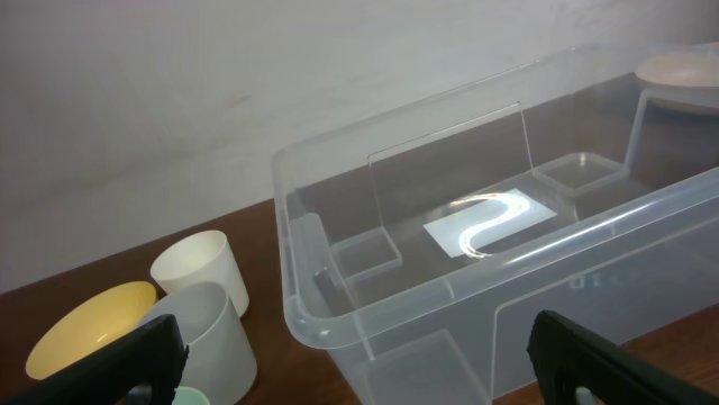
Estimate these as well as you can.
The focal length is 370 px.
[request] whats the distance to the container at pixel (510,200) from the gripper fingers
[reply] Around 373 millimetres
